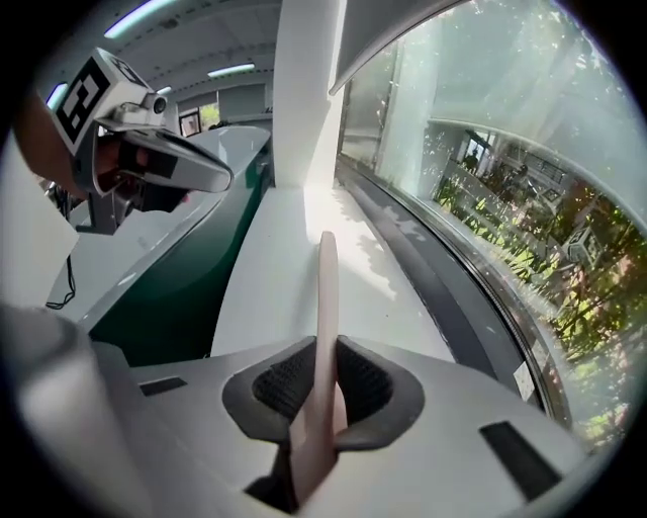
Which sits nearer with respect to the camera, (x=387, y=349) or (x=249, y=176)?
(x=387, y=349)

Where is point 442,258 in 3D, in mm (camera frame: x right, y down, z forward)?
(188, -2, 214)

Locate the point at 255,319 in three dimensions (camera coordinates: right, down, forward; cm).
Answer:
(-8.7, 7.3, 17.1)

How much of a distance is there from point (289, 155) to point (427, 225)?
0.464m

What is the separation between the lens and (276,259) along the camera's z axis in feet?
0.820

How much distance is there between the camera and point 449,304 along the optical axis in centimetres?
16.5

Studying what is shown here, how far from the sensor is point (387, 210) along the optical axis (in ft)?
1.058

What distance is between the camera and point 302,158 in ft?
1.517

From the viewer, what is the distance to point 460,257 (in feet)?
0.706

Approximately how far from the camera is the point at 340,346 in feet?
0.319

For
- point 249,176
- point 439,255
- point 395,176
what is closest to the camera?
point 439,255

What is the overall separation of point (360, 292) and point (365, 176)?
1.678ft

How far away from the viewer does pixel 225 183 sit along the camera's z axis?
0.120 metres

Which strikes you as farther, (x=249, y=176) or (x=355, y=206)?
(x=355, y=206)

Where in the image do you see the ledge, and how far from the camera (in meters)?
(294,253), 0.266 meters

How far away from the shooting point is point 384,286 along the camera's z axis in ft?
0.748

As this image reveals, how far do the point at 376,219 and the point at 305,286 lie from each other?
0.792ft

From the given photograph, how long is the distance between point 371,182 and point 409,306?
0.449 metres
